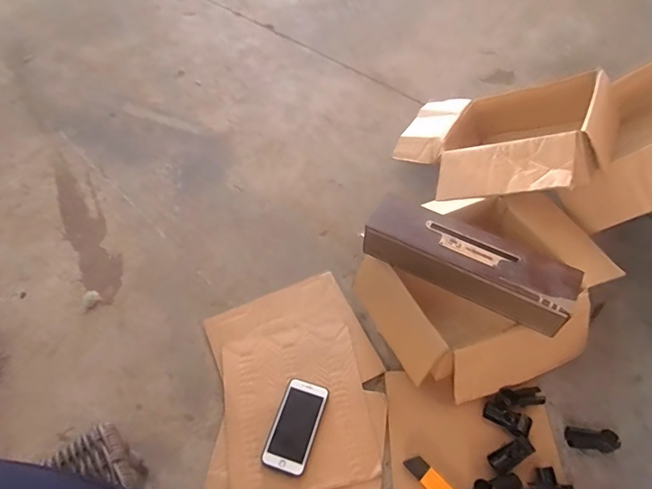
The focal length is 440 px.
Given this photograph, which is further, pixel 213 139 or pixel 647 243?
pixel 213 139

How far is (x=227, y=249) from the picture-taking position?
105.4 centimetres

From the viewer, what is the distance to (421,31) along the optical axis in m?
1.683

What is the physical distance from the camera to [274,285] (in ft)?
3.247

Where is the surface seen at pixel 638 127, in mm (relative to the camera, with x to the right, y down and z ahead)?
(855, -320, 1181)

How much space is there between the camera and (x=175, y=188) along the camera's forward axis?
1.165 metres

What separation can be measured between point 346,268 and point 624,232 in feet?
2.353

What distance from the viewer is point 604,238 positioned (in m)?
1.077

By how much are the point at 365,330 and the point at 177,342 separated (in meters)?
0.393

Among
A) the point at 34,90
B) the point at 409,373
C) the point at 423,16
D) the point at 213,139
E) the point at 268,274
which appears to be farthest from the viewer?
the point at 423,16

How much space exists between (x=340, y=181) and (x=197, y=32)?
0.953 meters

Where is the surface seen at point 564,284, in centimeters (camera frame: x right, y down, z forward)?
(40.4, 6.8, 73.1)

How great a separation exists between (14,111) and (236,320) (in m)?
1.091

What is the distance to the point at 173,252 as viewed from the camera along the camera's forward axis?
3.418 feet

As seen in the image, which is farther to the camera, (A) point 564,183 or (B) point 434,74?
(B) point 434,74

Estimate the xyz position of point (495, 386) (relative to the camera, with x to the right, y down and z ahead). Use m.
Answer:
(0.315, 0.265, 0.807)

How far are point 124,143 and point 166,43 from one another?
1.761 feet

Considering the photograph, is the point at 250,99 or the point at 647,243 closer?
the point at 647,243

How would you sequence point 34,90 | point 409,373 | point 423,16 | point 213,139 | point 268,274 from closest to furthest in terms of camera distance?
point 409,373 < point 268,274 < point 213,139 < point 34,90 < point 423,16

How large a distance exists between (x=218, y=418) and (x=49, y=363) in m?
0.379

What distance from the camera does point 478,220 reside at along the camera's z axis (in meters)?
0.996

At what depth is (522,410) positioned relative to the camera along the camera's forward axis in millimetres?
803

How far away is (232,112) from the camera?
1368mm
